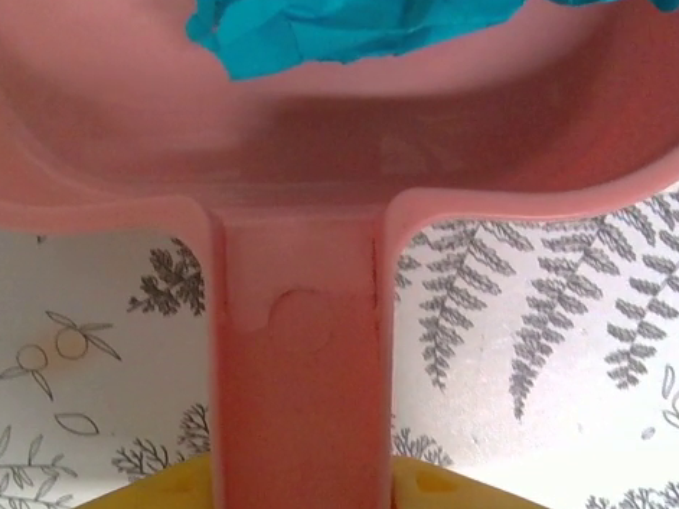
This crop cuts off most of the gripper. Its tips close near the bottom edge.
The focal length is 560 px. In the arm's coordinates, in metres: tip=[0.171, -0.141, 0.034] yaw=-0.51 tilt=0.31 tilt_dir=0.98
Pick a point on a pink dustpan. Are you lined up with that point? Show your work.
Pink dustpan: at (22, 75)
Where the gripper would land: (305, 484)
Error right in the picture: about -0.056 m
Error up in the picture: about 0.073 m
Picture right, in the arm's axes = (cos(yaw), sin(yaw)) = (cos(-0.51), sin(-0.51)) = (0.873, -0.488)
Picture up, in the arm's axes = (-sin(yaw), cos(yaw)) = (0.488, 0.873)
Move = error right * picture right + error up * picture up = -0.056 * (0.873, -0.488) + 0.073 * (0.488, 0.873) = (-0.013, 0.091) m
Target = tip + move = (0.171, -0.141) + (-0.013, 0.091) = (0.158, -0.050) m
Distance to move = sqrt((-0.013)^2 + 0.091^2) = 0.092 m
Lined up (within 0.02 m)? 0.092 >= 0.02, so no
